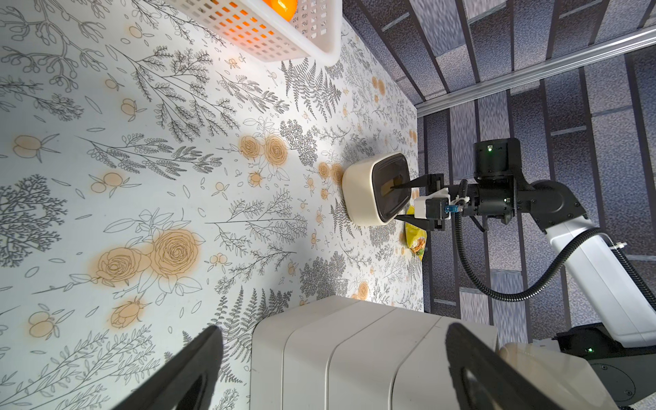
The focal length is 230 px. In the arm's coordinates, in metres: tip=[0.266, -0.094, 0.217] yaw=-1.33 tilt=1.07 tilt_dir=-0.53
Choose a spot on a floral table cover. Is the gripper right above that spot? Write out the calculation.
Floral table cover: pixel (178, 152)
Going straight down, the gripper lands at: (163, 291)
Error right in the image ≈ -0.005 m, ignoring height (the point only appears right of the landing spot because of the viewpoint)
Error up in the image ≈ 0.125 m
Image right, in the arm's axes = (cos(yaw), sin(yaw)) = (cos(-1.33), sin(-1.33)) = (0.238, -0.971)
Image up, in the arm's axes = (-sin(yaw), cos(yaw)) = (0.971, 0.238)
Move = error right × image right + error up × image up = -0.005 × (0.238, -0.971) + 0.125 × (0.971, 0.238) = (0.120, 0.035) m
Goal = tip + move = (0.266, -0.094) + (0.120, 0.035) = (0.386, -0.059) m
Distance to move = √(0.120² + 0.035²) = 0.125 m
Lined up (within 0.02 m)? 0.125 ≥ 0.02, so no
